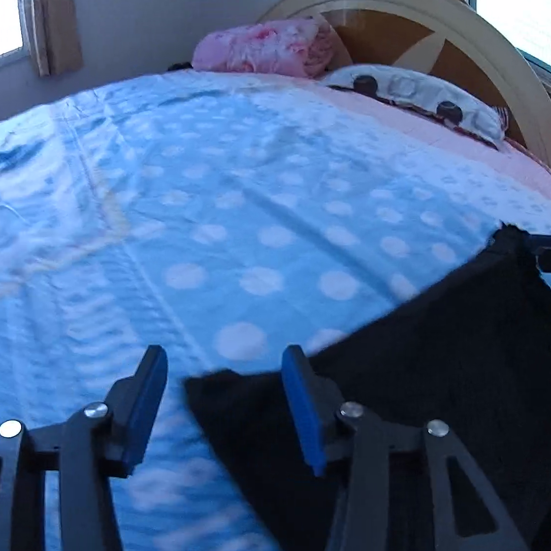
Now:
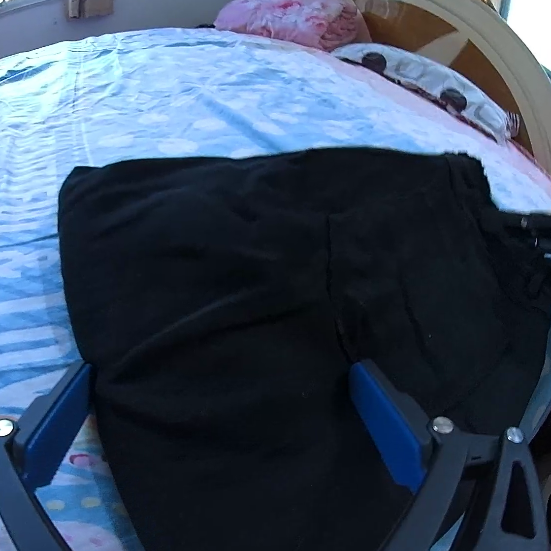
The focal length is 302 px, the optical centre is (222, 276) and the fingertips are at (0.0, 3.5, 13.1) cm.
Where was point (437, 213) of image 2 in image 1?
[504, 323]
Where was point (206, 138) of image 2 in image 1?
[286, 262]
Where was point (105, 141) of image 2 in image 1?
[175, 280]
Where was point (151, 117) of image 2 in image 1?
[207, 232]
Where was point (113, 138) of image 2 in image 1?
[181, 274]
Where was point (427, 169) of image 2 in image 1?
[494, 273]
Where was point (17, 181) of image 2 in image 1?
[93, 356]
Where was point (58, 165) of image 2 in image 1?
[136, 328]
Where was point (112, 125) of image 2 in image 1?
[167, 249]
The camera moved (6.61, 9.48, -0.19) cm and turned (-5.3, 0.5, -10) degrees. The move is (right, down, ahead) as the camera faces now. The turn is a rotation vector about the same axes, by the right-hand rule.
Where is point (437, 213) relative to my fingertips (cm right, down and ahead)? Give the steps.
In image 1: (504, 323)
Lens distortion: too large to triangulate
Estimated depth ≈ 14.5 cm
Right of the camera ≈ 12.9 cm
Down from the camera ≈ -3.8 cm
From the fingertips = (right, down, depth) − fingertips = (12.9, -3.8, 14.5) − (0.0, 3.5, 13.1) = (12.9, -7.3, 1.4) cm
Between the fingers? no
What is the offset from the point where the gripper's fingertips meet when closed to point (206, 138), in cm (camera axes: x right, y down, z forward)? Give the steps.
In image 1: (286, 262)
Lens distortion: too large to triangulate
Estimated depth ≈ 24.2 cm
Right of the camera ≈ -1.4 cm
Down from the camera ≈ -11.9 cm
From the fingertips = (right, down, depth) − fingertips = (-1.4, -11.9, 24.2) − (0.0, 3.5, 13.1) = (-1.4, -15.4, 11.1) cm
Between the fingers? no
